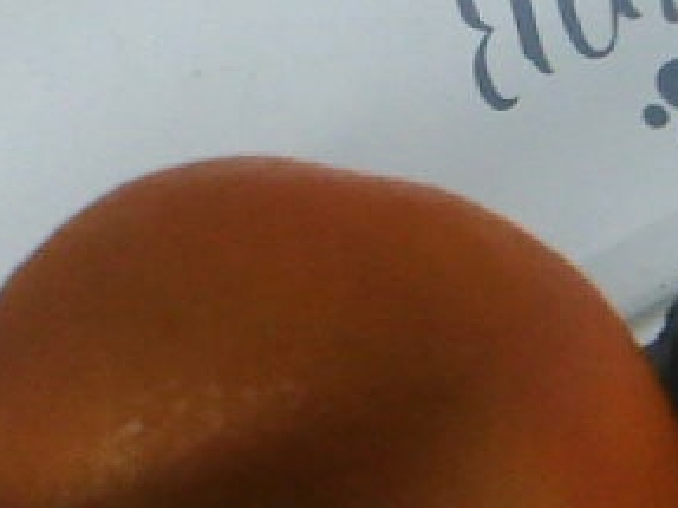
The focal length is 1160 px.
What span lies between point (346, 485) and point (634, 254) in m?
0.157

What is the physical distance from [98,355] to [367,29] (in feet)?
0.558

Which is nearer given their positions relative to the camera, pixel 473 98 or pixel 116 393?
pixel 116 393

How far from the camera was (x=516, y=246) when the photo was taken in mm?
96

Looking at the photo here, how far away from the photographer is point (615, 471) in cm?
8.6

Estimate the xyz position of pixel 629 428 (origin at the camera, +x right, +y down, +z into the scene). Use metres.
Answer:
(0.022, 0.013, 0.090)

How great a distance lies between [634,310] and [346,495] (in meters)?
0.151

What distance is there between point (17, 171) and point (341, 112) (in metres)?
0.067

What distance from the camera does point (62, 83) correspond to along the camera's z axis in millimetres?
241

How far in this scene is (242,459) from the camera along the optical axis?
0.262 feet

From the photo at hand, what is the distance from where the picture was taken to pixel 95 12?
246mm

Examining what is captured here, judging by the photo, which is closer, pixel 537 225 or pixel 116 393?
pixel 116 393

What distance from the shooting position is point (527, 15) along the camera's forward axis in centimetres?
24.3

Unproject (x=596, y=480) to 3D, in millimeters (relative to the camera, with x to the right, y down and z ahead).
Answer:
(18, 16, 85)

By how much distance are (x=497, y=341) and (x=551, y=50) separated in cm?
16.5

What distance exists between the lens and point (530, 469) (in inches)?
3.24

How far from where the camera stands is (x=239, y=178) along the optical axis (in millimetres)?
95

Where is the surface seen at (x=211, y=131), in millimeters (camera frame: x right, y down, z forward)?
(-26, -25, 237)

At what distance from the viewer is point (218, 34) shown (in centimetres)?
24.4
